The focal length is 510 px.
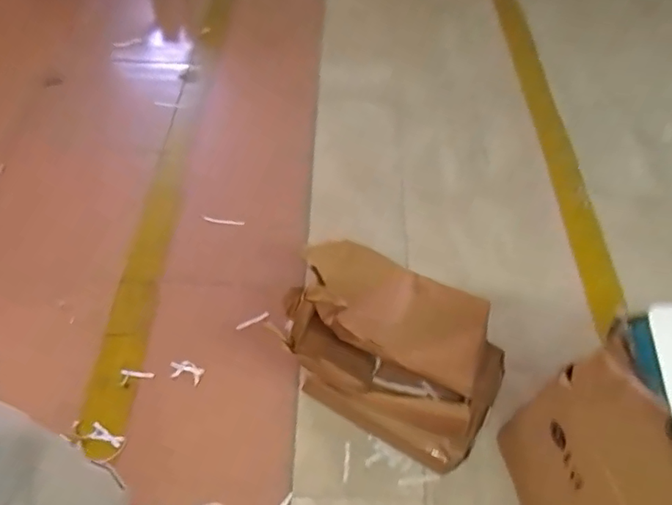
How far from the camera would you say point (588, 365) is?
0.801m

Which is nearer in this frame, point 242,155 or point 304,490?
point 304,490

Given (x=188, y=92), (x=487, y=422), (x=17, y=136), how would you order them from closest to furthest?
(x=487, y=422) → (x=188, y=92) → (x=17, y=136)

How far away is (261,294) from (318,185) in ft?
3.212

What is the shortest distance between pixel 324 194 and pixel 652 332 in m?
1.740

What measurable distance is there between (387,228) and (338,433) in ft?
3.443

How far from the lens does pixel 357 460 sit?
1.163 metres

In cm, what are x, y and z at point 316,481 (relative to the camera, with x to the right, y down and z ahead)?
(-4.3, 51.2, 113.7)

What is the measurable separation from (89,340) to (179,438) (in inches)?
14.22

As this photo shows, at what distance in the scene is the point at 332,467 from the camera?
1.153m

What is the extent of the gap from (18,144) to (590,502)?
259.3 cm

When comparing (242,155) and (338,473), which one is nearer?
(338,473)

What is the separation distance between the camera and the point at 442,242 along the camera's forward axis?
192.7 centimetres

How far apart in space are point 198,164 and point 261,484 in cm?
167.6

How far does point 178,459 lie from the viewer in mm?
1172

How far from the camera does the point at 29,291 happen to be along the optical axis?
139.1cm

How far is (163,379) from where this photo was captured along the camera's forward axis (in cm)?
127.2

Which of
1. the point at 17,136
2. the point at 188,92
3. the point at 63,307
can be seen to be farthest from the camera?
the point at 17,136

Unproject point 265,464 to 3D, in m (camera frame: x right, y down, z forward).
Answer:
(-0.160, 0.484, 1.161)

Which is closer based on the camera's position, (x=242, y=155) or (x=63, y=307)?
(x=63, y=307)

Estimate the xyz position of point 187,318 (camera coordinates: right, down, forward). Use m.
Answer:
(-0.402, 0.180, 1.379)

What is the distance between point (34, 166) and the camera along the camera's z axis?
7.618 feet

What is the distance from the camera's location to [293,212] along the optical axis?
236.2cm
